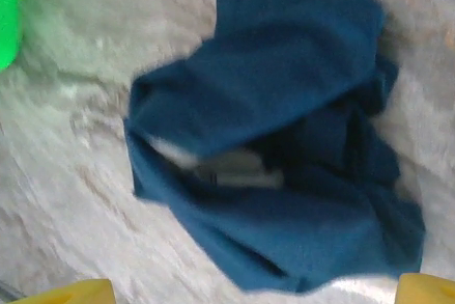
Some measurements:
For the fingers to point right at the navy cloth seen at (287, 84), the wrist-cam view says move up.
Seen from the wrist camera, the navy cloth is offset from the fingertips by 18 millimeters to the right.
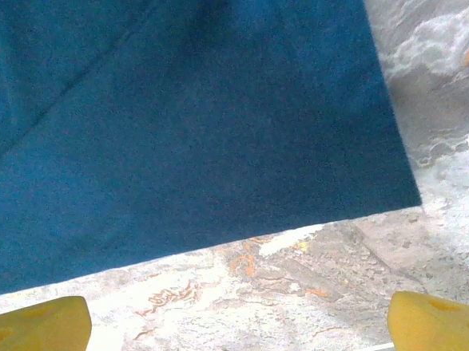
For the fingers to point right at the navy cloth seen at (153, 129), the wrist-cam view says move up.
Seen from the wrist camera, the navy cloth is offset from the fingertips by 39 millimeters to the left.
